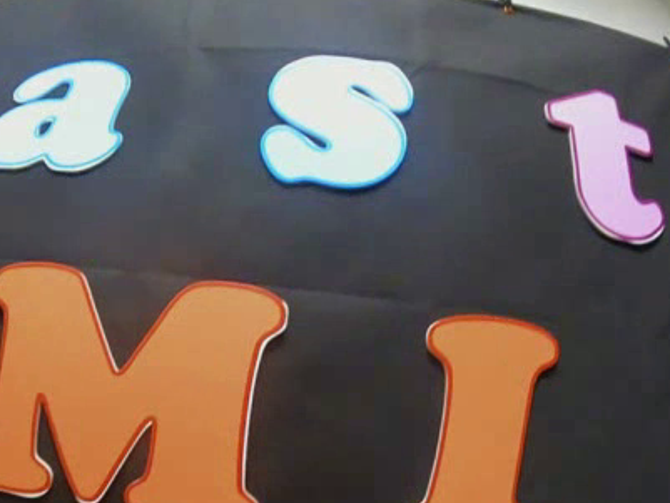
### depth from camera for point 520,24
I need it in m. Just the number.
0.733

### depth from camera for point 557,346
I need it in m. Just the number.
0.546

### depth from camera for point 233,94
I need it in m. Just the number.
0.655

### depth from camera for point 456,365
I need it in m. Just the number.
0.531

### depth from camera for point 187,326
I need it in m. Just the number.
0.537

